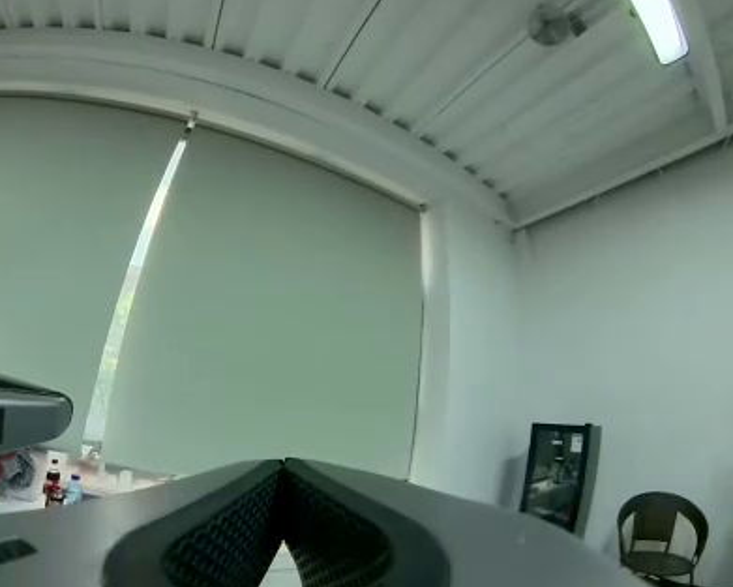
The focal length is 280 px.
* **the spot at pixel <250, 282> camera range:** 1.33 m
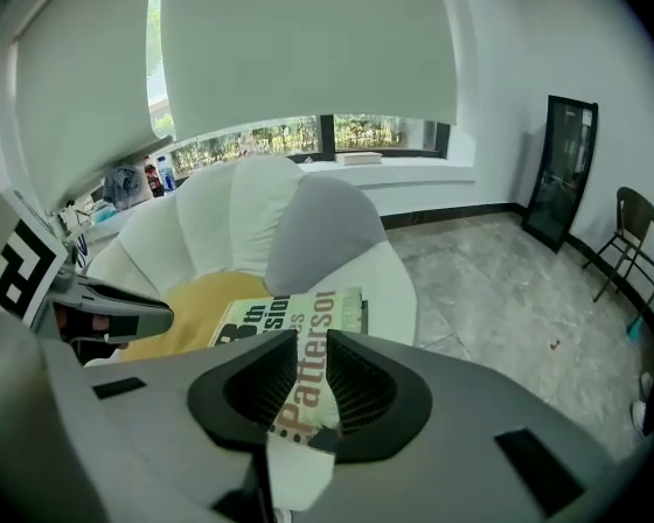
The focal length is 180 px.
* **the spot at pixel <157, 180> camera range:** 0.61 m
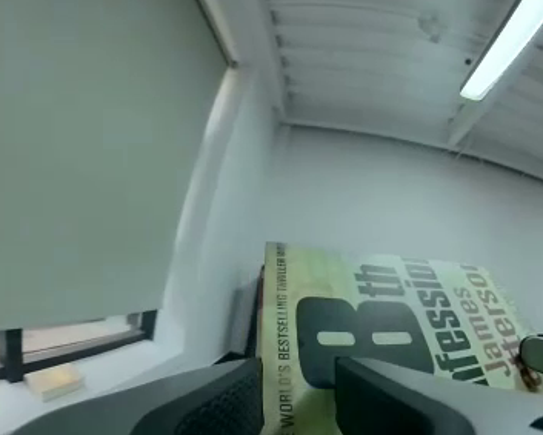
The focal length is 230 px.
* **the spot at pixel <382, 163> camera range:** 2.49 m
